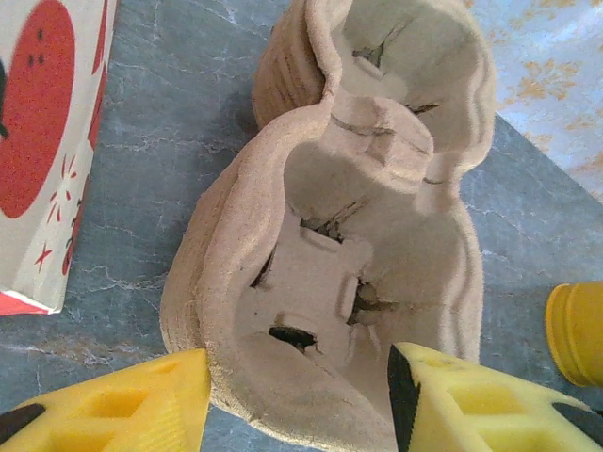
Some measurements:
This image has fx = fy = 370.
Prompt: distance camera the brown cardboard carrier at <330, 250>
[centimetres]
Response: 16.6

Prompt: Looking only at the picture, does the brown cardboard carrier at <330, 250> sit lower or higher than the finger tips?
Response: Higher

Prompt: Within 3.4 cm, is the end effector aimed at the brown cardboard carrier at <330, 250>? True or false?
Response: True

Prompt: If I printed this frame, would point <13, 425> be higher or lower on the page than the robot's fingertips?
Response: Lower

